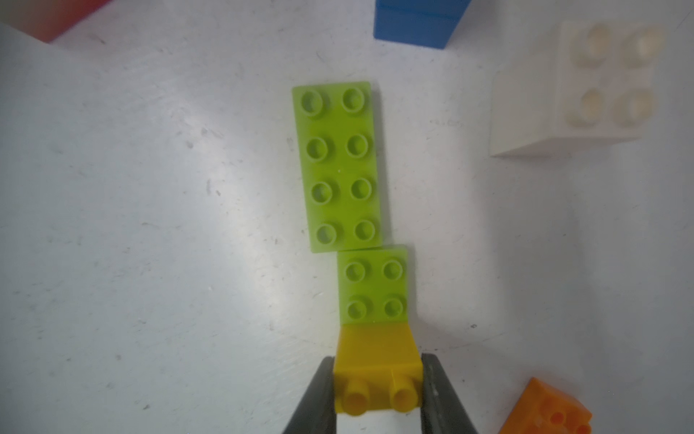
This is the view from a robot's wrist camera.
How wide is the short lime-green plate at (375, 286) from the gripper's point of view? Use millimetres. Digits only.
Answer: 30
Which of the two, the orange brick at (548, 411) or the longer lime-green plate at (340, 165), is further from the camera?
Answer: orange brick
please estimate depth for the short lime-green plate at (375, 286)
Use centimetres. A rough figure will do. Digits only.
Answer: 11
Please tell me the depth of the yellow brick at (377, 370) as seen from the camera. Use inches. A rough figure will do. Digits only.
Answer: 3
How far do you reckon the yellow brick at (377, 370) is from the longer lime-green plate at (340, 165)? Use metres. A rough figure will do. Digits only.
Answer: 0.07
